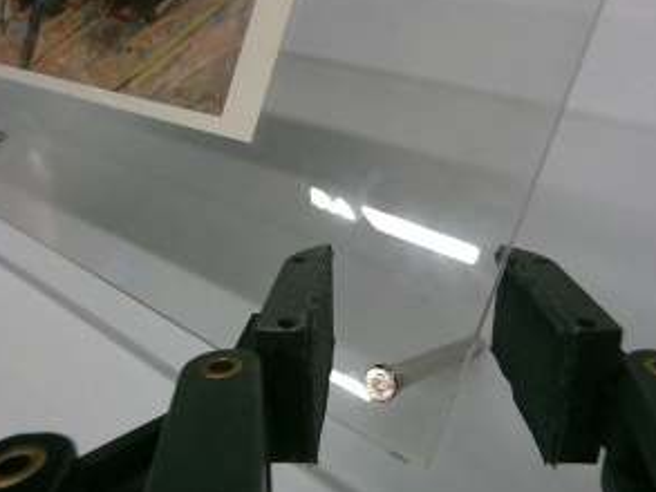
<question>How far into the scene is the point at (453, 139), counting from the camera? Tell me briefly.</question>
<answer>From the lens, the point at (453, 139) is about 21.9 centimetres away.</answer>
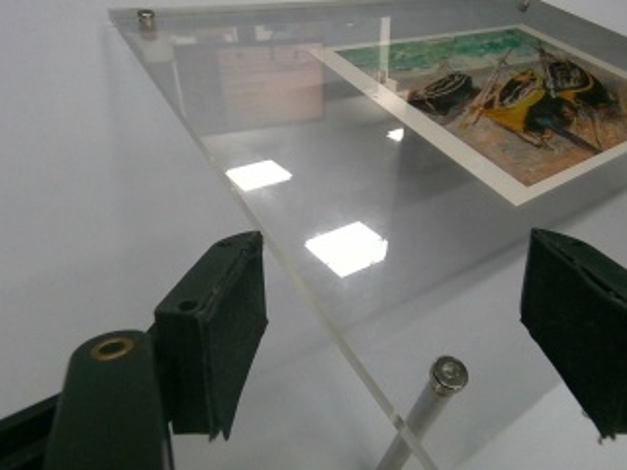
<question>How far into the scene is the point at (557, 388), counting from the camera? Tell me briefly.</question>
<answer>From the lens, the point at (557, 388) is about 16.2 centimetres away.</answer>
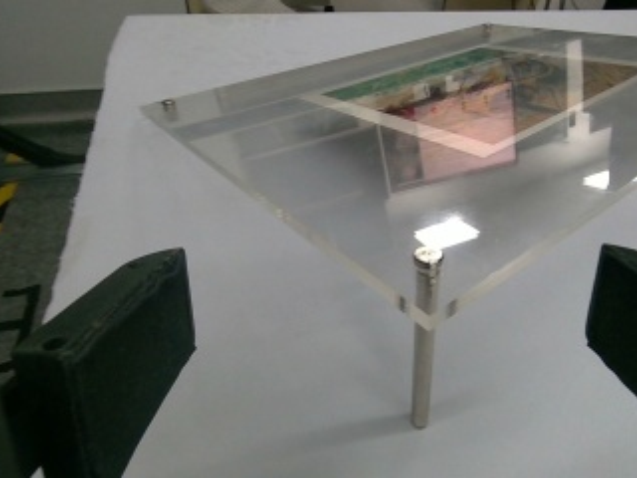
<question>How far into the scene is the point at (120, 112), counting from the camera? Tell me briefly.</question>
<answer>From the lens, the point at (120, 112) is about 28.9 centimetres away.</answer>
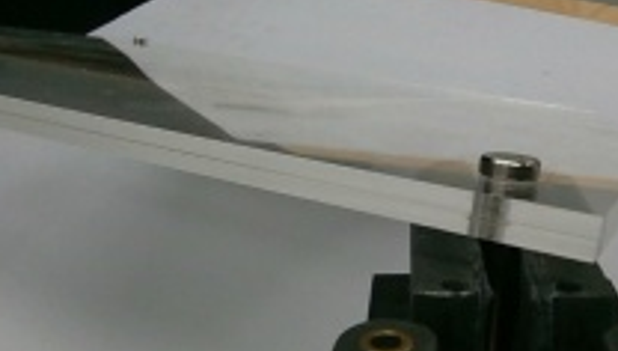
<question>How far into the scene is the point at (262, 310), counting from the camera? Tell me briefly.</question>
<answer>From the lens, the point at (262, 310) is about 25.4 centimetres away.</answer>
